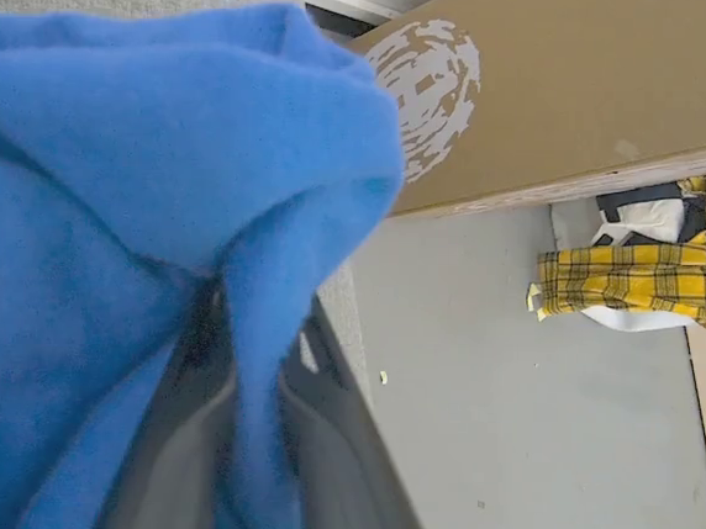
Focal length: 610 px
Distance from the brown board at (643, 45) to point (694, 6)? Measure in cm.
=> 4.8 centimeters
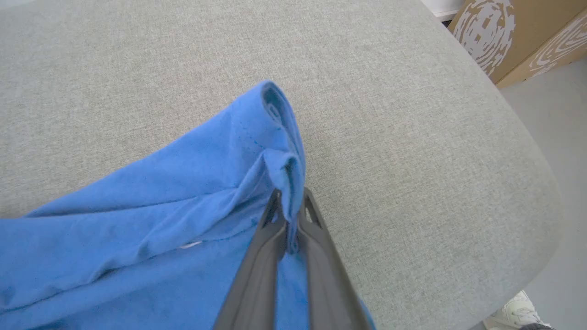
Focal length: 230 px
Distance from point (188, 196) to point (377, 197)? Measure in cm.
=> 13.4 centimeters
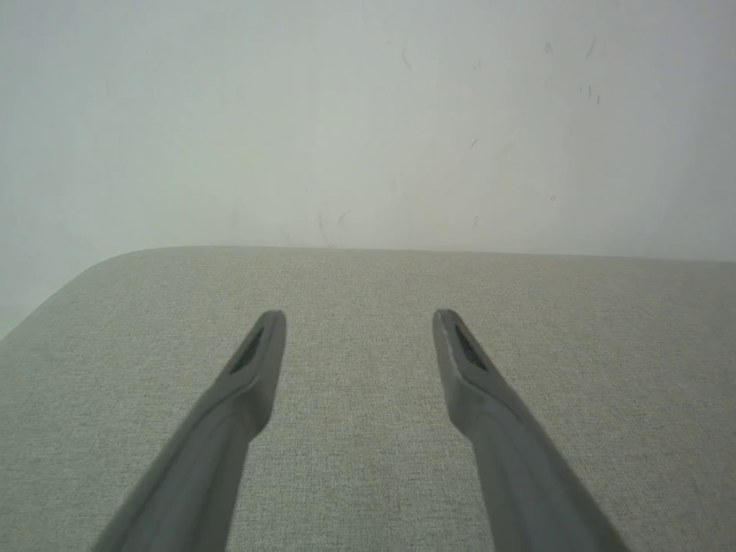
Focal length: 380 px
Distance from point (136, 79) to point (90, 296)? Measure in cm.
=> 33.1 centimeters
